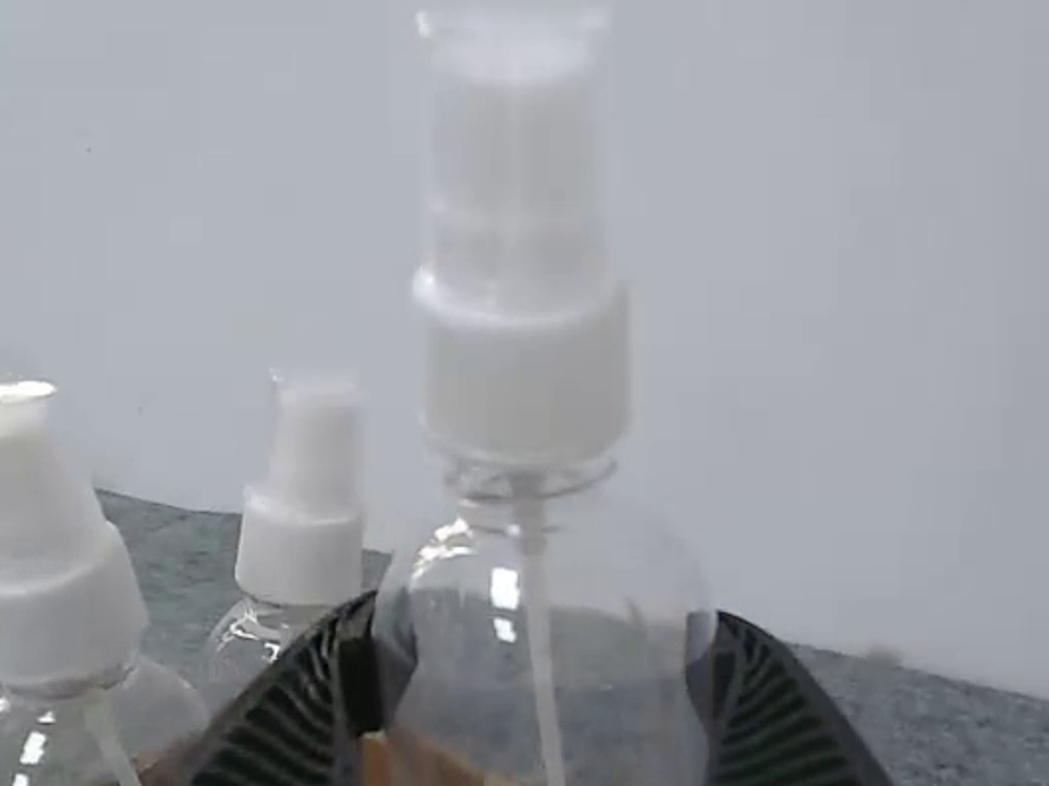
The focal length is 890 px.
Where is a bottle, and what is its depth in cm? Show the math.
Position in the image: (297, 571)
Edges: (241, 533), (360, 563)
Apparent size = √((360 - 241)² + (563 - 533)²) = 123 px
Physical size ≈ 2.3 cm
Distance from the camera = focal length × physical size / apparent size = 890 × 2.3 / 123 = 16.6 cm
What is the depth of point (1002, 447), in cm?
34.0
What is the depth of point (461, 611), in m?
0.11
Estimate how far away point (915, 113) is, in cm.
31.8
